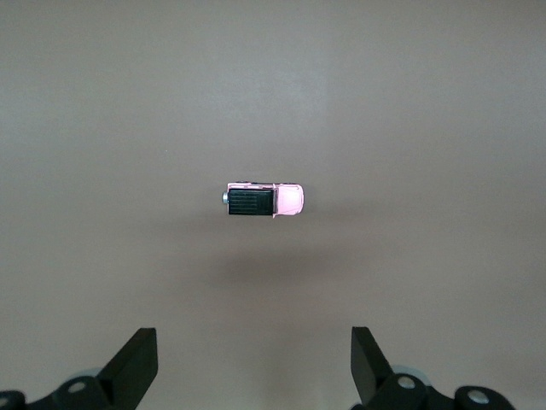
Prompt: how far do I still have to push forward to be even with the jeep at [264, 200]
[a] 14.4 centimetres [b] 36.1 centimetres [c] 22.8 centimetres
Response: [b]

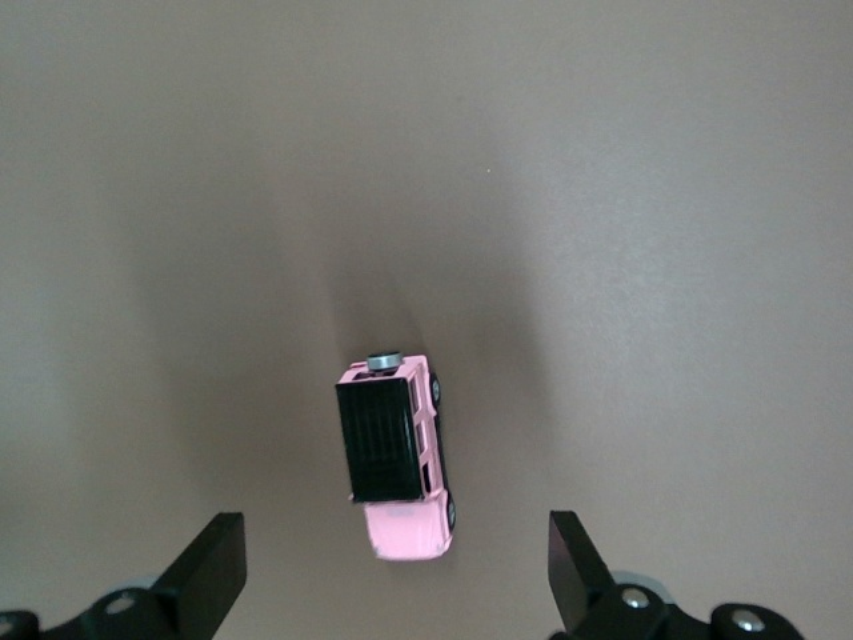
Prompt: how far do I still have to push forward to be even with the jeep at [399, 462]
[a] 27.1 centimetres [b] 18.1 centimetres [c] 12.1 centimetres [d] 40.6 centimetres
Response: [c]

